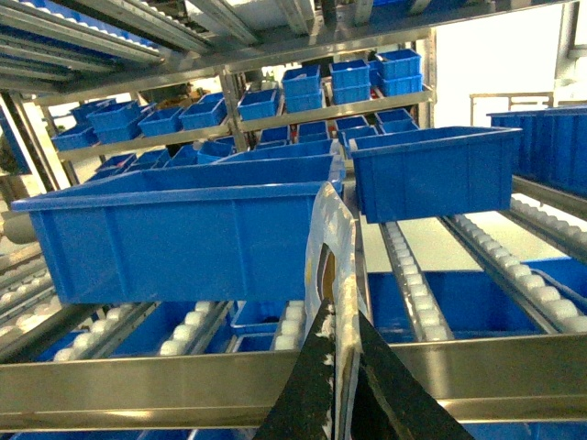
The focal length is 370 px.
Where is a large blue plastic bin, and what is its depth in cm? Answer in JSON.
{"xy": [451, 170], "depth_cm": 77.6}
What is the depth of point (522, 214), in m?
0.802
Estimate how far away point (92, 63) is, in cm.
100.7
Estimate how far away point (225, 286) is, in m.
0.542
